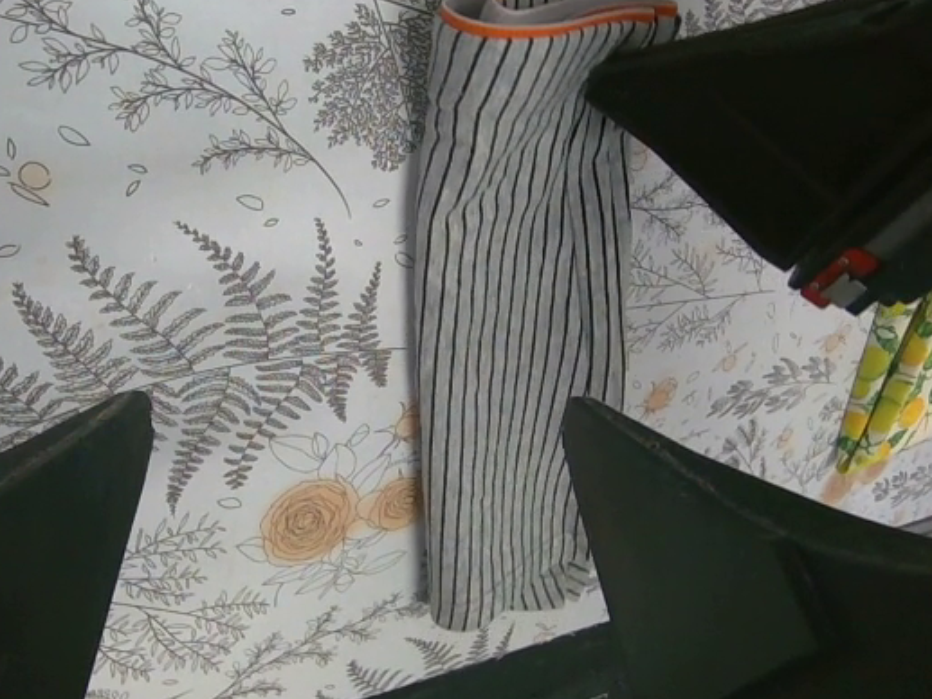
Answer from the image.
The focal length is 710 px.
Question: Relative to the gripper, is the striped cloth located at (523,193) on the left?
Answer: No

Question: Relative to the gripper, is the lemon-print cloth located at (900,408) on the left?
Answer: No

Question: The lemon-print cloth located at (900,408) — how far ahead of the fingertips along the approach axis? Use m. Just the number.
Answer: 0.153

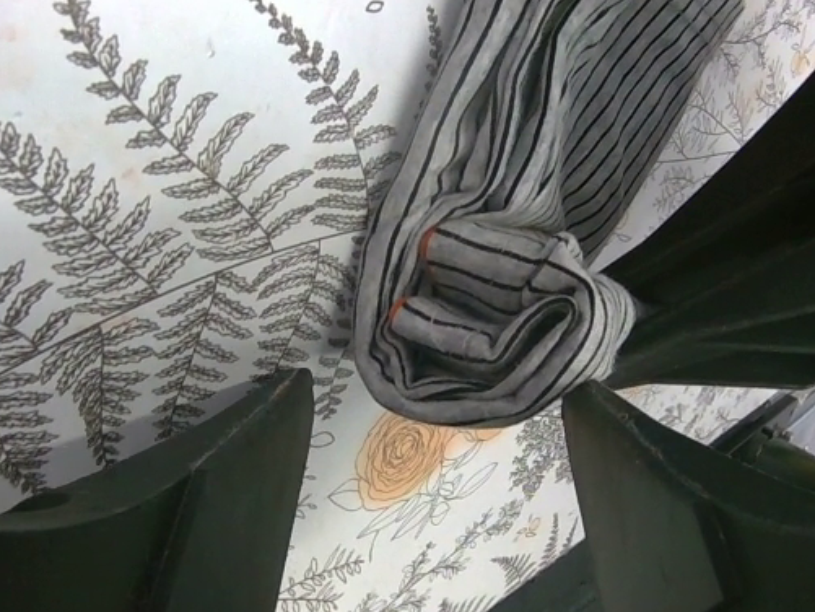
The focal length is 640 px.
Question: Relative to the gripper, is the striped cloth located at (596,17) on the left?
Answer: No

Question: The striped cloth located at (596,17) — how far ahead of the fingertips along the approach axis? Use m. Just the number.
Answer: 0.074

